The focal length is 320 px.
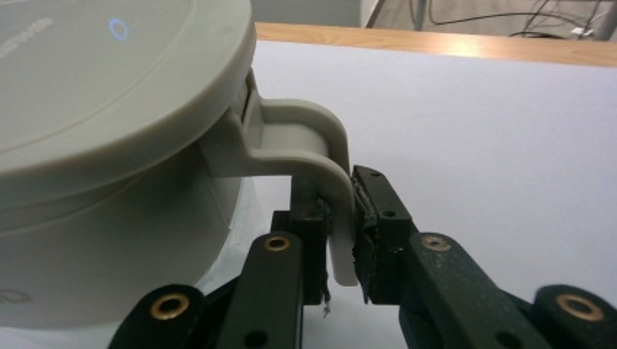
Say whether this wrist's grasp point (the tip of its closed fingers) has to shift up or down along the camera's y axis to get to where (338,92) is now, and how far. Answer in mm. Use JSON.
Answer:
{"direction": "up", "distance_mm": 80}

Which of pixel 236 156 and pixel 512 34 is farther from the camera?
pixel 512 34

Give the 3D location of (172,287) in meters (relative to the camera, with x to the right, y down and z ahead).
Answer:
(-0.026, 0.022, 0.060)

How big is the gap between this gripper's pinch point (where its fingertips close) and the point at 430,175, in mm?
119

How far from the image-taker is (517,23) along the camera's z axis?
175.9 centimetres

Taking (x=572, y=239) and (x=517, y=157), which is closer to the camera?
(x=572, y=239)

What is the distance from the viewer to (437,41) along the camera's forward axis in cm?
37.4

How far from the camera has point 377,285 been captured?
0.079 metres

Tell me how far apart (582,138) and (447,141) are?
89mm

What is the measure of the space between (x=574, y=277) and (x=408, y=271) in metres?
0.136

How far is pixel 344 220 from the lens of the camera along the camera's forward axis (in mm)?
90

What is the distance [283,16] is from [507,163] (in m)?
1.689

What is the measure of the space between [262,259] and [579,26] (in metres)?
2.188

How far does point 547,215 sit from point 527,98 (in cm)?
12.1

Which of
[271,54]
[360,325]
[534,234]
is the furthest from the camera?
[271,54]

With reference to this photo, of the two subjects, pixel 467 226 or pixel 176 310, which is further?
pixel 467 226

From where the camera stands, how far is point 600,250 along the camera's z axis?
16.1 centimetres

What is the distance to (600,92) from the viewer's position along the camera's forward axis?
0.249 metres

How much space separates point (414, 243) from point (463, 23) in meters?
2.153

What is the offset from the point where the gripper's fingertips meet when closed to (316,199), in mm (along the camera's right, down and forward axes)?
(-7, 1, -26)

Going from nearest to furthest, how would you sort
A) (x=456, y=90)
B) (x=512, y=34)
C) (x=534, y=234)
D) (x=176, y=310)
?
(x=176, y=310) → (x=534, y=234) → (x=456, y=90) → (x=512, y=34)

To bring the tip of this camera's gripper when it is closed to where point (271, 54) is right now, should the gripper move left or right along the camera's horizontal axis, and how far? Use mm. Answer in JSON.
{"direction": "left", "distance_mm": 49}

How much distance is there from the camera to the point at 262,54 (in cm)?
35.2

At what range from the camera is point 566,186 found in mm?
190

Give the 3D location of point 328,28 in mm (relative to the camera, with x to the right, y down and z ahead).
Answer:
(28, -200, 431)

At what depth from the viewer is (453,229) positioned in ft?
0.586

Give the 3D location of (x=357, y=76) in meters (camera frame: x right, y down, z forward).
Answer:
(0.047, -0.093, 0.301)
